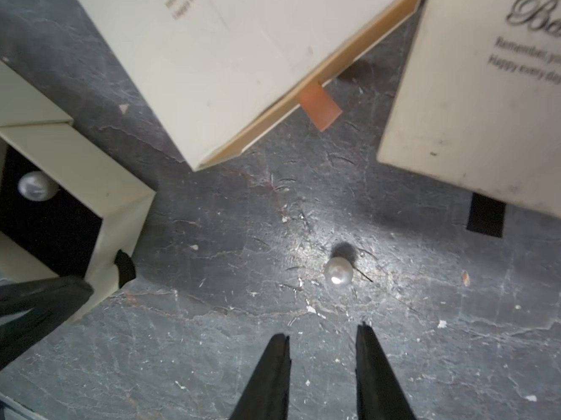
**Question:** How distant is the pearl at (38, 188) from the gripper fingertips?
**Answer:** 0.149 m.

